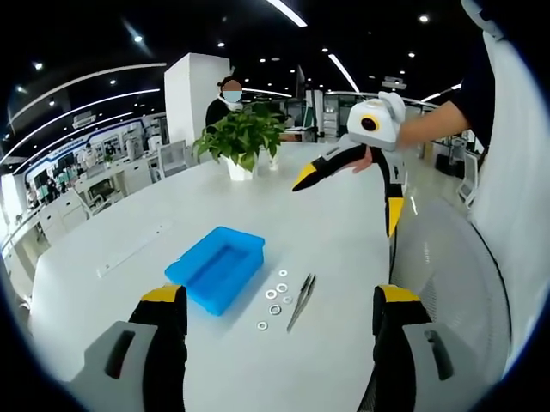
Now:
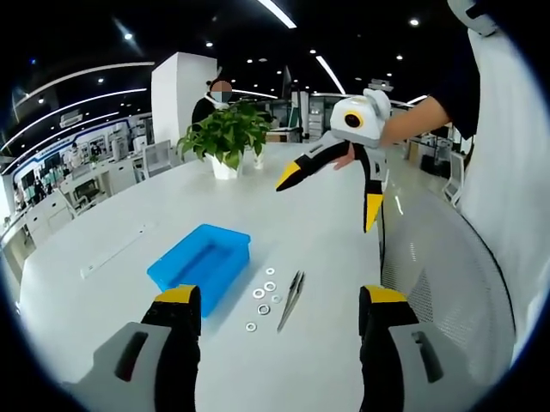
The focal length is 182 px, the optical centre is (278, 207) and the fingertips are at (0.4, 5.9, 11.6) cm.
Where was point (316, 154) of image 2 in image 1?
[333, 157]
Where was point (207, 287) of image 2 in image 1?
[222, 287]
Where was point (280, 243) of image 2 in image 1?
[294, 246]
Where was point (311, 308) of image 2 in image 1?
[322, 309]
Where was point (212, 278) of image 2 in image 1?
[228, 279]
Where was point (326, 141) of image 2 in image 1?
[342, 144]
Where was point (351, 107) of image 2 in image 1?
[367, 111]
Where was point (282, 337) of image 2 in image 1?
[292, 337]
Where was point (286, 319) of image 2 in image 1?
[295, 320]
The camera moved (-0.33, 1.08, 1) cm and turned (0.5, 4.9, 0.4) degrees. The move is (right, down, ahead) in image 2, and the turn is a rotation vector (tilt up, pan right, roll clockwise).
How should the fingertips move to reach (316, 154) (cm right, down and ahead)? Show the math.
Match in image 1: (333, 157)
Lens distortion: small
Without the rotation = (333, 157) rotated by (-0.5, -4.9, -0.4) degrees = (316, 159)
Parallax in y = 159 - 154 = 5 px, too small to triangulate
Estimated depth ≈ 25.8 cm
Right of the camera ≈ 5.7 cm
Down from the camera ≈ -7.8 cm
From the fingertips = (right, down, depth) - fingertips = (5.7, -7.8, 25.8) - (0.4, 5.9, 11.6) = (5.3, -13.7, 14.2) cm
Would closing now pinch that exact spot? no
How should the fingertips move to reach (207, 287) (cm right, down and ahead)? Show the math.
Match in image 1: (222, 287)
Lens distortion: too large to triangulate
Estimated depth ≈ 21.9 cm
Right of the camera ≈ -9.7 cm
Down from the camera ≈ 11.0 cm
From the fingertips = (right, down, depth) - fingertips = (-9.7, 11.0, 21.9) - (0.4, 5.9, 11.6) = (-10.1, 5.1, 10.3) cm
Would closing now pinch that exact spot? no
